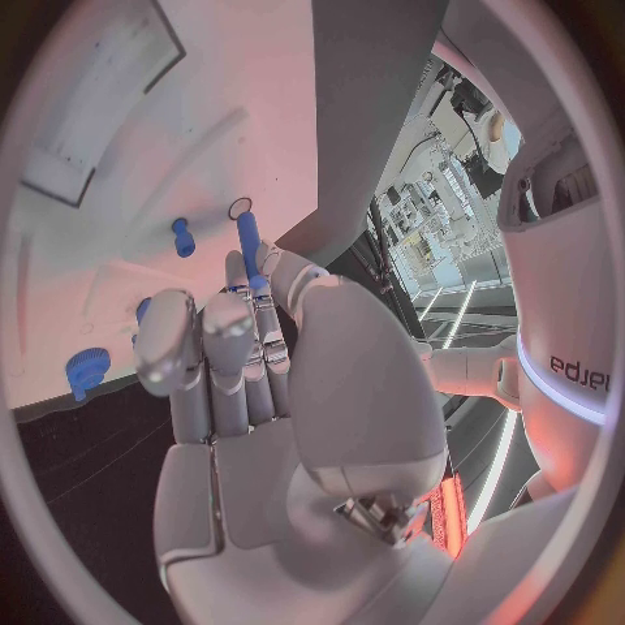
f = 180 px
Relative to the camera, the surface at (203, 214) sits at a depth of 11.3 cm.
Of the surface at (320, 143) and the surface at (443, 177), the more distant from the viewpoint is the surface at (443, 177).
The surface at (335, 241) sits 44.6 cm from the camera.
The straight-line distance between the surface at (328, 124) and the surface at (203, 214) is 12.0 cm.
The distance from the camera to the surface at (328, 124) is 11.8 cm.
